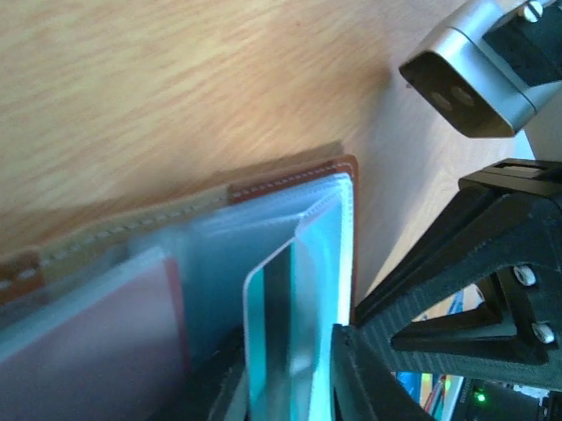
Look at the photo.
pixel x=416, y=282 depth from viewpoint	5 inches.
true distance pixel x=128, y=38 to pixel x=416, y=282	4 inches.
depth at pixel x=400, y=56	6 inches.
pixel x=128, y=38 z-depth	3 inches.
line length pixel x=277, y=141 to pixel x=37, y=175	2 inches.
